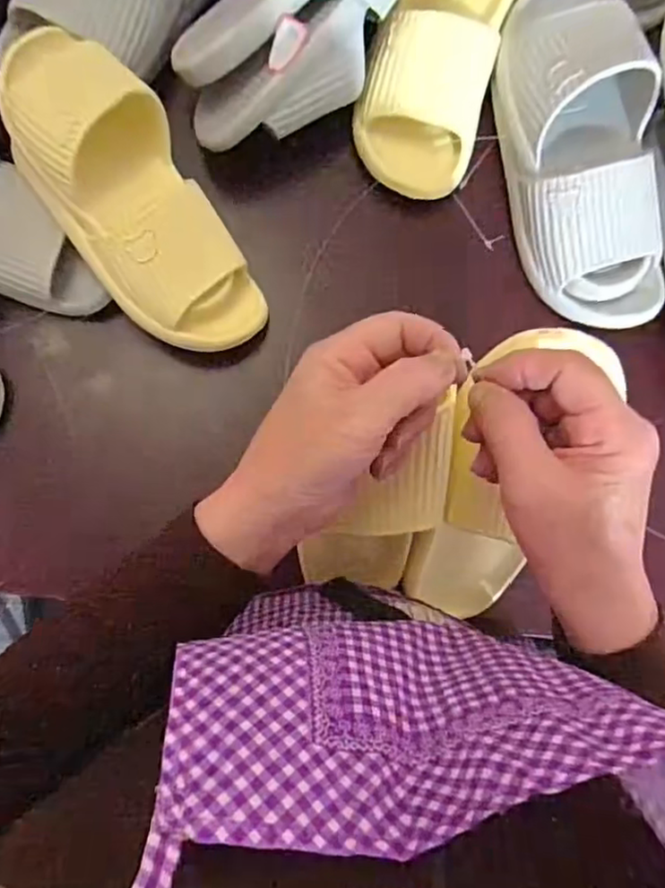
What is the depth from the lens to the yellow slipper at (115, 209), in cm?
48.4
